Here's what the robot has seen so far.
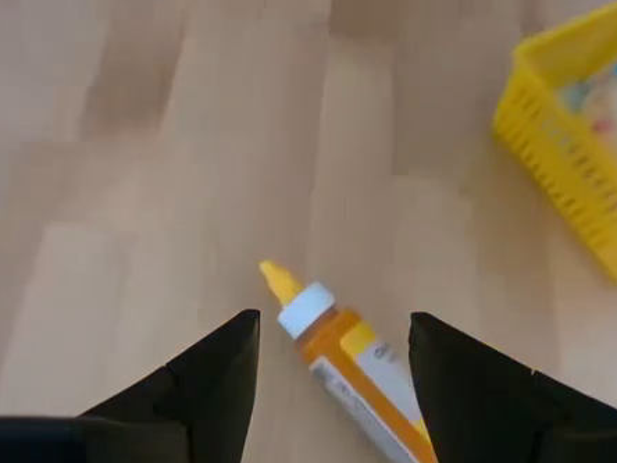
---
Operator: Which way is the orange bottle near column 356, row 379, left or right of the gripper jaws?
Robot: right
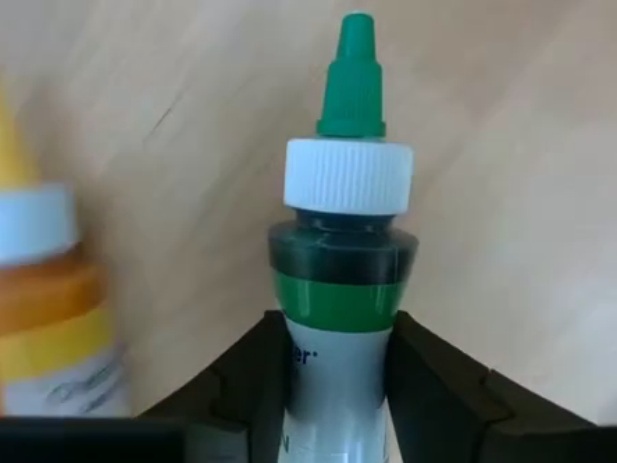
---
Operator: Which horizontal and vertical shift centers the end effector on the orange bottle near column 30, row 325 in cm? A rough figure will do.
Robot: left by 6, then up by 1
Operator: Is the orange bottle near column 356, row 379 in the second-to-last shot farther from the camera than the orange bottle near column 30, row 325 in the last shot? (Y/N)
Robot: Y
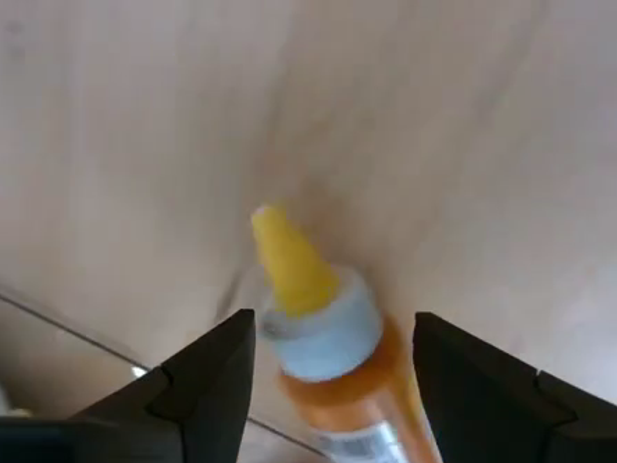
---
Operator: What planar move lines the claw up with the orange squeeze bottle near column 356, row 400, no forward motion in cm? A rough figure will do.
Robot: right by 1, then down by 2
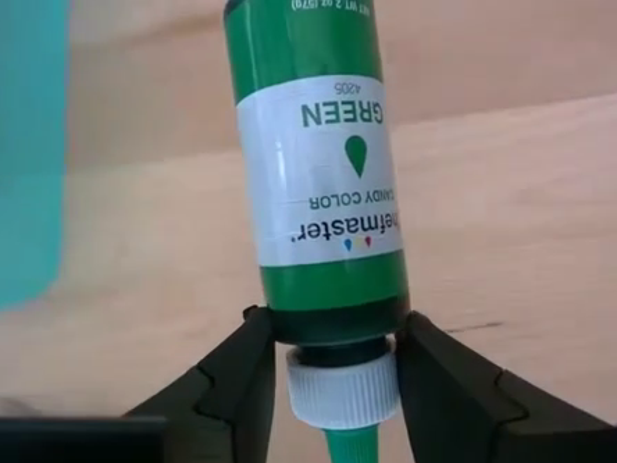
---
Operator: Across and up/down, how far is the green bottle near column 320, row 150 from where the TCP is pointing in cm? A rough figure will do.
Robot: left by 0, then up by 4
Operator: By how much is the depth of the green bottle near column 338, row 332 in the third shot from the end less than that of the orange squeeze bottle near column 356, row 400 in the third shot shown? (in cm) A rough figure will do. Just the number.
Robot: 2
